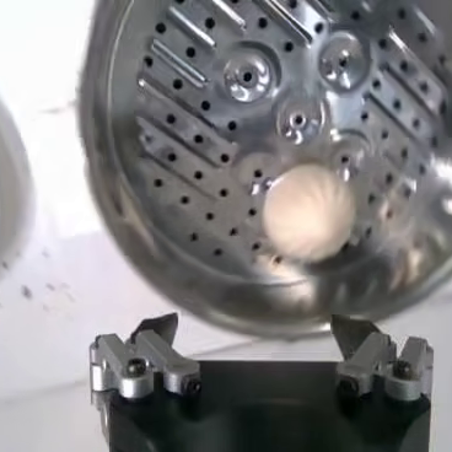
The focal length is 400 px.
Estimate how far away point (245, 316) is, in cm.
30.2
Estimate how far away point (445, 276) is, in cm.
31.9
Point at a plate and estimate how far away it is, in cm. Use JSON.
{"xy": [11, 184], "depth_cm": 43.9}
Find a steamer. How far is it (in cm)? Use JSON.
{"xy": [209, 124], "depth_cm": 31.1}
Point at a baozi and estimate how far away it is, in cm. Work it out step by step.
Location: (305, 213)
Edge pixels: (297, 258), (321, 166)
Apparent size = sqrt((321 - 297)^2 + (258 - 166)^2) = 95 px
Actual size ≈ 7.5 cm
Depth = focal length * actual size / apparent size = 400 * 7.5 / 95 = 31.6 cm
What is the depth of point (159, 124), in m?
0.30
